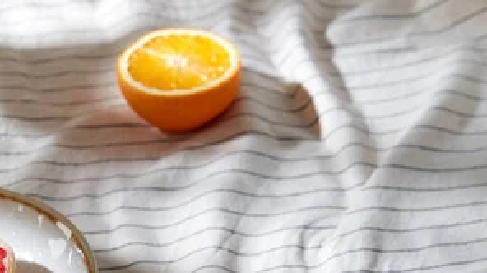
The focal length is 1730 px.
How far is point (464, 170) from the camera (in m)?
1.158
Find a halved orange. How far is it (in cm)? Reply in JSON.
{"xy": [180, 78], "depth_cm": 122.2}
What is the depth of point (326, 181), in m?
1.160
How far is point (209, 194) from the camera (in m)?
1.151
